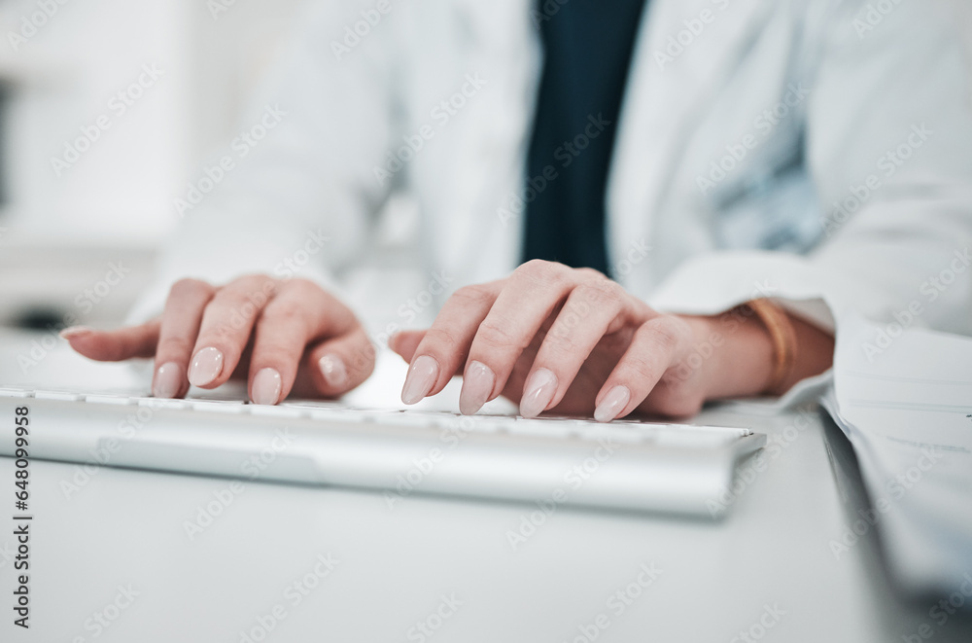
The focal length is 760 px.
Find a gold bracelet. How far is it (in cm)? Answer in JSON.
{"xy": [779, 342], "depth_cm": 39.0}
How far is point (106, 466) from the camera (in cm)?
24.7
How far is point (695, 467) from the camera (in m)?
0.211
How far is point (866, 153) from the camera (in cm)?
55.2
